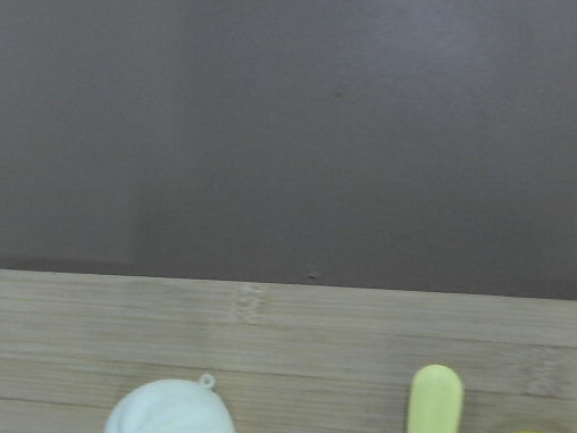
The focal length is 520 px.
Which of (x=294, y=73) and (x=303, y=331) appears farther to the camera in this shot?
(x=294, y=73)

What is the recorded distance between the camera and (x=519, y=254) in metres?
0.254

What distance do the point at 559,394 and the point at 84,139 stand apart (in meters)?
0.266

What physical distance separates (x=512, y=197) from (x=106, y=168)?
0.210 meters

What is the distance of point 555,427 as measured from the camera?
0.228 metres

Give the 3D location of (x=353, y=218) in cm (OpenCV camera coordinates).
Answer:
(3.3, 0.1, 26.6)

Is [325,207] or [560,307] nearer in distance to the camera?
[560,307]

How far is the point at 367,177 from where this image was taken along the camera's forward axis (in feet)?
0.876

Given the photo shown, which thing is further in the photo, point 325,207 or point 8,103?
point 8,103

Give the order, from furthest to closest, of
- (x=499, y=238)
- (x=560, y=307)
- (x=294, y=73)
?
(x=294, y=73), (x=499, y=238), (x=560, y=307)

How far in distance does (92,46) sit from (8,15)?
0.055m

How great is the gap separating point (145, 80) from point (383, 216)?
0.482 feet

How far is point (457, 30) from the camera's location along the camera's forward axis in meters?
0.269

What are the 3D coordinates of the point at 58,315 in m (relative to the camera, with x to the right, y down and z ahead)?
(-0.116, 0.050, 0.262)

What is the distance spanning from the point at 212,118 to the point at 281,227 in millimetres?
69

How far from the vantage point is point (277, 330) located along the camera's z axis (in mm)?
248

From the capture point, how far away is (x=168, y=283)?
0.257 m

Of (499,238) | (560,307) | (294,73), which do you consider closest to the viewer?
(560,307)

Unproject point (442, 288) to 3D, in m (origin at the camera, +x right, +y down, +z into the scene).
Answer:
(0.075, 0.035, 0.257)

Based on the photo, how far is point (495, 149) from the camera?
261 millimetres

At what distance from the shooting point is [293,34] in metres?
0.279

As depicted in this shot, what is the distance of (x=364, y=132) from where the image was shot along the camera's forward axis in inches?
10.62

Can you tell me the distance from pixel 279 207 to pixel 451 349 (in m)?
0.107
